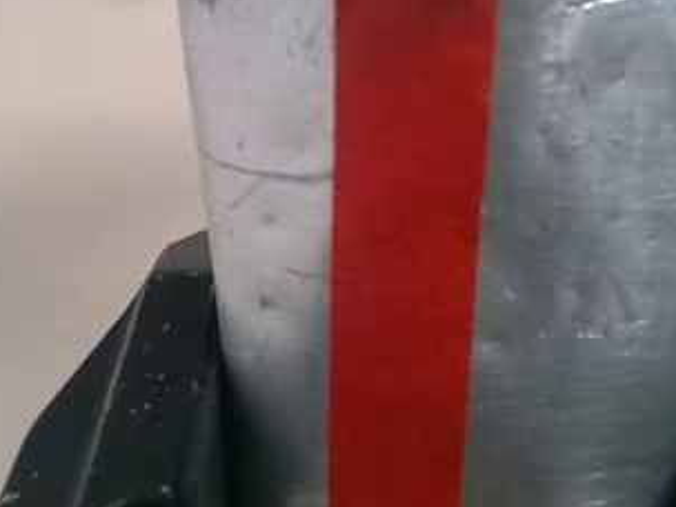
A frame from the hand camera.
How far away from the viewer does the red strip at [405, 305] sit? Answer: About 2.3 in from the camera.
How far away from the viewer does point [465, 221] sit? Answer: About 2.2 in from the camera.
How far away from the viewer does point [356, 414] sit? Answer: About 2.4 in from the camera.
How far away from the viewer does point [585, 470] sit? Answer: About 2.5 in from the camera.
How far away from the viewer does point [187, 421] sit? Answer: About 2.5 in from the camera.
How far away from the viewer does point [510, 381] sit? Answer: About 2.4 in from the camera.
